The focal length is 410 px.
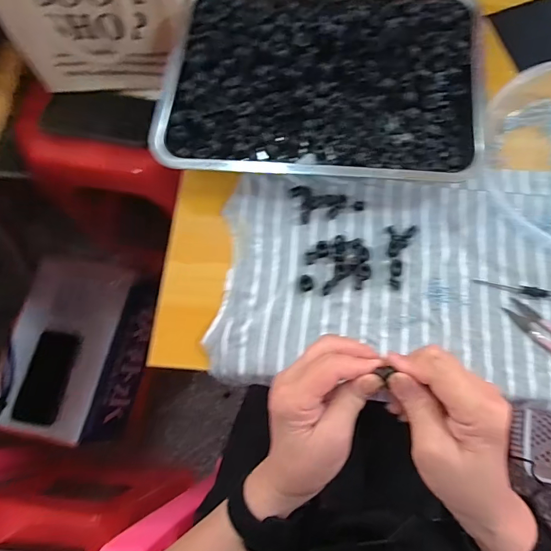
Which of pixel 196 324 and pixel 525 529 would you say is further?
pixel 196 324

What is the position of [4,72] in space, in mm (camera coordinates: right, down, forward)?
(-364, -275, 607)

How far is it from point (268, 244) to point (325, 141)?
13.1 centimetres

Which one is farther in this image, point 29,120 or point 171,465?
point 171,465

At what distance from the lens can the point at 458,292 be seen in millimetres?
397

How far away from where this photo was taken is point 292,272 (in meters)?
0.426

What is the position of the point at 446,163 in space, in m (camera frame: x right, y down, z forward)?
(0.180, -0.117, 0.416)

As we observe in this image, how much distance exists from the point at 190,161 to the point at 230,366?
218mm

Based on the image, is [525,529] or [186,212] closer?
[525,529]

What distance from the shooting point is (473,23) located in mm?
450

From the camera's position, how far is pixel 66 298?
2.686 ft

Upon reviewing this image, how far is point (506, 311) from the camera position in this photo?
0.384 meters

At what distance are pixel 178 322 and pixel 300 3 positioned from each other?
1.212ft

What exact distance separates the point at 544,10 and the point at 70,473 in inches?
43.74

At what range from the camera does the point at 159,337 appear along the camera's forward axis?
43.1 centimetres

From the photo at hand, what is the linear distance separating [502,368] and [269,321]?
0.758 feet

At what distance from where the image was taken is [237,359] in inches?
16.06

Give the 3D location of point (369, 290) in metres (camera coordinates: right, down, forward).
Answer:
(0.096, 0.016, 0.408)

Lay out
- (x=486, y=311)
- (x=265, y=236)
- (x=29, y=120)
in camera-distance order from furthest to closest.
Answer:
(x=29, y=120) → (x=265, y=236) → (x=486, y=311)

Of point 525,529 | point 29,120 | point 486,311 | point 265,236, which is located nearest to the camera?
point 525,529

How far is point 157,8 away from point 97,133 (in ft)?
0.714

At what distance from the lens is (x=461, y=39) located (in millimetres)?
434

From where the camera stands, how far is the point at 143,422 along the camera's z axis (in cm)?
90.4
